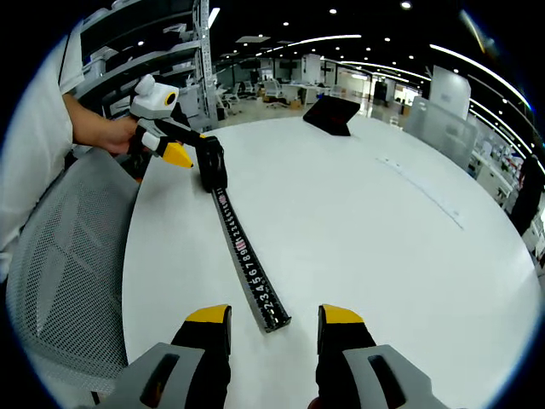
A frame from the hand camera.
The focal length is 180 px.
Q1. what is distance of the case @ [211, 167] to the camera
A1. That's 11 in.

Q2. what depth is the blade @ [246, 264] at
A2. The depth is 7 in.

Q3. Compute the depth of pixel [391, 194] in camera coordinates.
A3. Estimated at 11 in.

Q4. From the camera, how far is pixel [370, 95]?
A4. 157 in or so.

